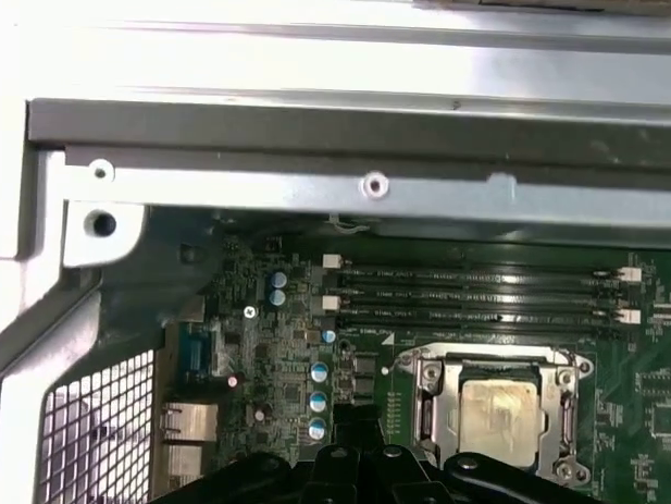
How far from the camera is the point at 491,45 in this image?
0.845 feet

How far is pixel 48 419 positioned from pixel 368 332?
145 millimetres

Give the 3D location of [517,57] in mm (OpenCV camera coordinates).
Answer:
(108, -116, 258)

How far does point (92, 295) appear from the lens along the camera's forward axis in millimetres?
92

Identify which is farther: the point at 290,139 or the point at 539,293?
the point at 539,293

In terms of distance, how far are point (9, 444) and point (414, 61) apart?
0.838 feet

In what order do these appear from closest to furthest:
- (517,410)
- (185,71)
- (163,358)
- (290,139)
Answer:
1. (290,139)
2. (163,358)
3. (517,410)
4. (185,71)

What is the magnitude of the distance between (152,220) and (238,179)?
1.80 inches

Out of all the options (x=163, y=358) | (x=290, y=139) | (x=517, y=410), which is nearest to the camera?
(x=290, y=139)

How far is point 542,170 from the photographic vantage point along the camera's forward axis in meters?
0.08

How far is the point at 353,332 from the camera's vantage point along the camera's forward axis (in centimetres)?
22.5

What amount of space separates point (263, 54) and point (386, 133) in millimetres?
209

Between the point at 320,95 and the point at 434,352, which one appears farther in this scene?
the point at 320,95

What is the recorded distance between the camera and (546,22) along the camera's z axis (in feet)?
0.85

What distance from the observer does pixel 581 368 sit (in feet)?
0.74

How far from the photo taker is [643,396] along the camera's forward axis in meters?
0.23

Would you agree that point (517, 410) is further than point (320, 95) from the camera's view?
No

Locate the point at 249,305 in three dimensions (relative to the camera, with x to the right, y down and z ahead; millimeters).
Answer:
(-45, 28, 225)

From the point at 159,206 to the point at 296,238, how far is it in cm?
14.6

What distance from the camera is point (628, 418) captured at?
8.84 inches

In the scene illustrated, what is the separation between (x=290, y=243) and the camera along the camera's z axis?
0.743 feet

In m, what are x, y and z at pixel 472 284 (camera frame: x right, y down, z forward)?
(0.071, 0.017, 0.225)

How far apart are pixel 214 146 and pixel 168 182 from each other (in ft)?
0.04
